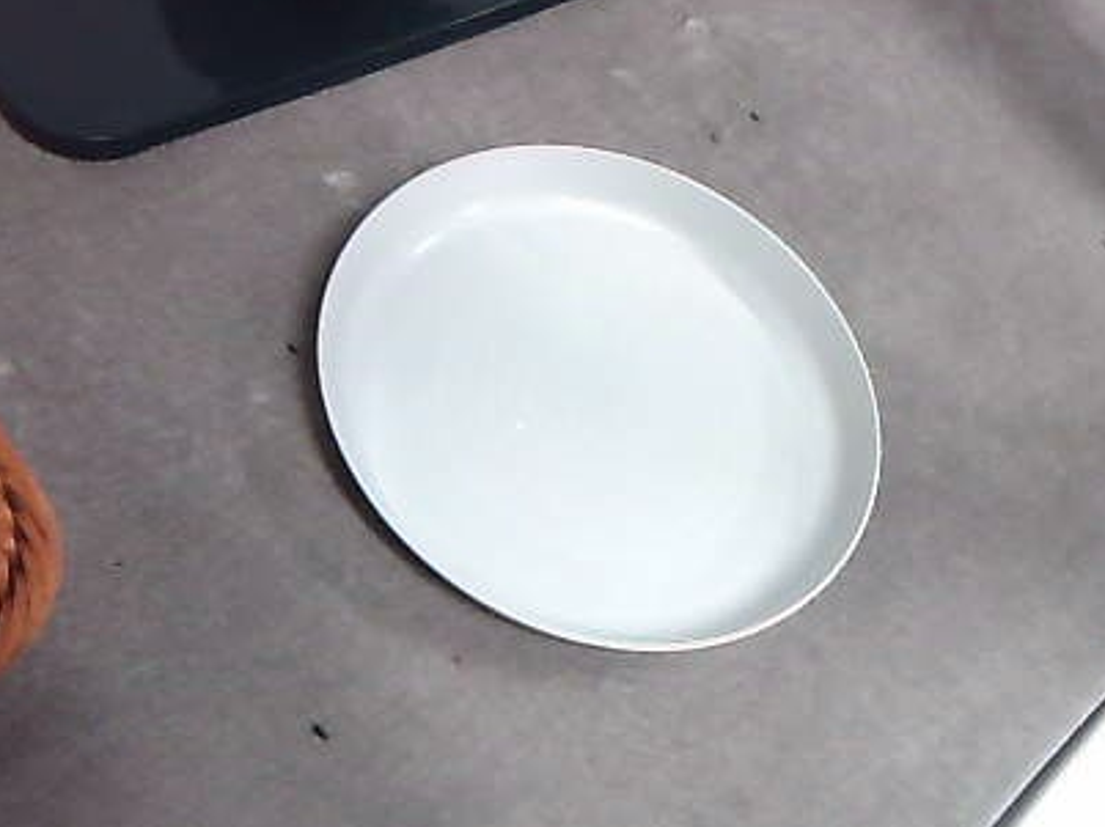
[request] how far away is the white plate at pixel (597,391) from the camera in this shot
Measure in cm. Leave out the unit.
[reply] 42
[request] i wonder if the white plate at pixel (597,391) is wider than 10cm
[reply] Yep
